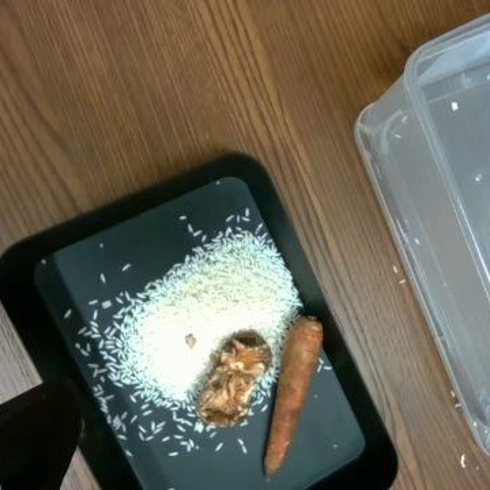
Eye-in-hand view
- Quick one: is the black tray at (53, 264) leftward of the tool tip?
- yes
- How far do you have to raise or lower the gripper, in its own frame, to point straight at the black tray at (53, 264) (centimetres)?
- The gripper should go 7.5 cm down.
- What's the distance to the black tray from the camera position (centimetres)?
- About 31.0 cm from the camera.
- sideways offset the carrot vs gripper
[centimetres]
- Approximately 0.9 cm right.
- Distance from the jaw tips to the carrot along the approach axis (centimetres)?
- 19.3 cm.
